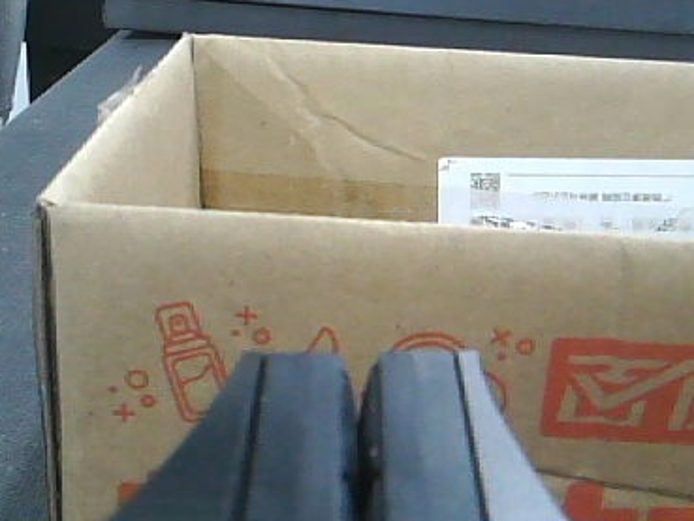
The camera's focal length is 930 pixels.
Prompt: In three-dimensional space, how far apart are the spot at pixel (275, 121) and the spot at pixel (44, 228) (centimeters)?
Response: 16.0

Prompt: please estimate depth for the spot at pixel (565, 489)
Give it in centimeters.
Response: 22.8

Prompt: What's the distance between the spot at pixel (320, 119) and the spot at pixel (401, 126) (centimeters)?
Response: 3.1

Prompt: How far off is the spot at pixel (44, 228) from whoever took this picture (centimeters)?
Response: 20.0

